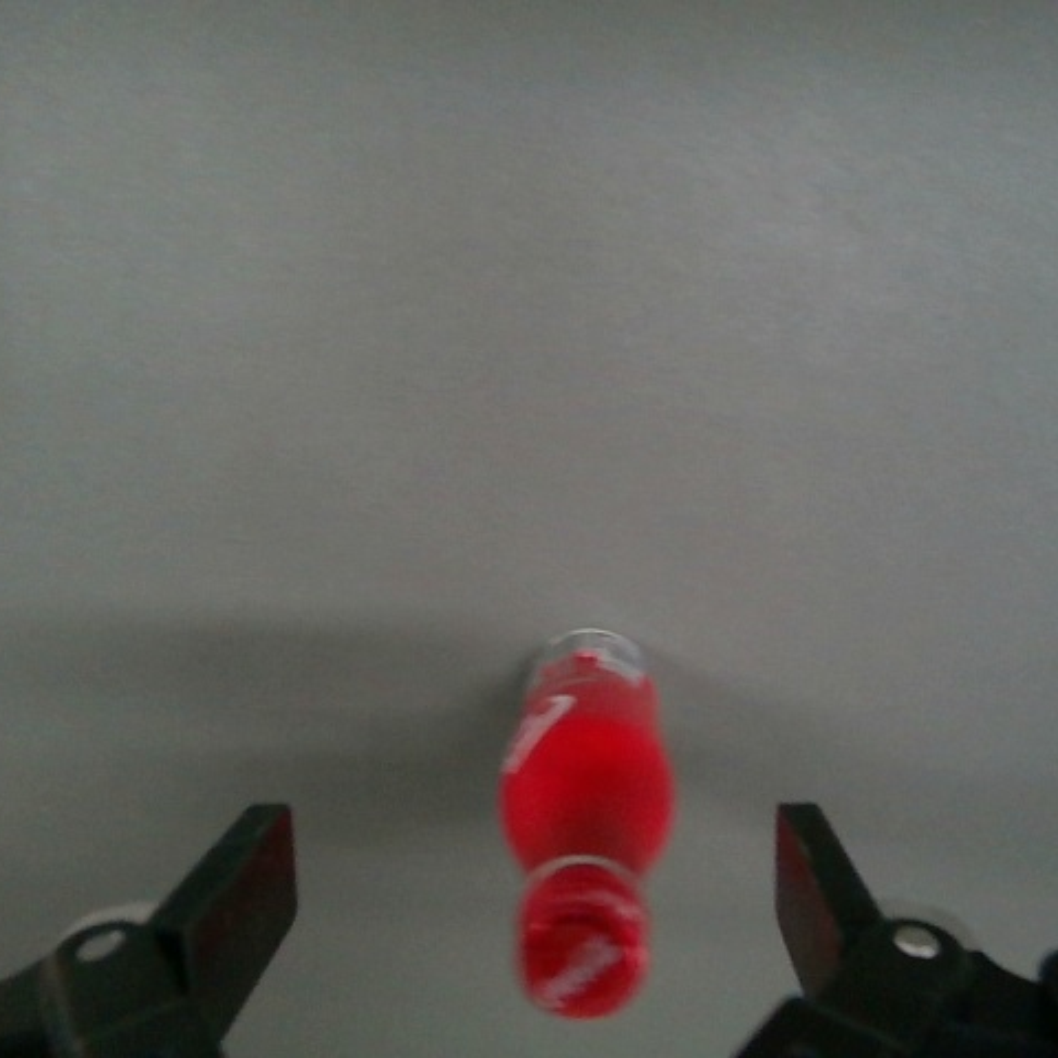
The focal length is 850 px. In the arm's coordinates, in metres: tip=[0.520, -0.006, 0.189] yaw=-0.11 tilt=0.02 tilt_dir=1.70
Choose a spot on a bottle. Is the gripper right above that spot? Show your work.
Bottle: at (585, 772)
Going straight down, the gripper lands at: (560, 605)
Error right in the picture ≈ 0.010 m
Error up in the picture ≈ -0.020 m
Picture right, in the arm's axes = (cos(yaw), sin(yaw)) = (cos(-0.11), sin(-0.11)) = (0.994, -0.110)
Picture up, in the arm's axes = (-sin(yaw), cos(yaw)) = (0.110, 0.994)
Move = error right * picture right + error up * picture up = 0.010 * (0.994, -0.110) + (-0.020) * (0.110, 0.994) = (0.008, -0.021) m
New position = tip + move = (0.520, -0.006) + (0.008, -0.021) = (0.528, -0.027) m
Length of the move = sqrt(0.008^2 + (-0.021)^2) = 0.022 m
Lined up (within 0.02 m)? 0.022 >= 0.02, so no
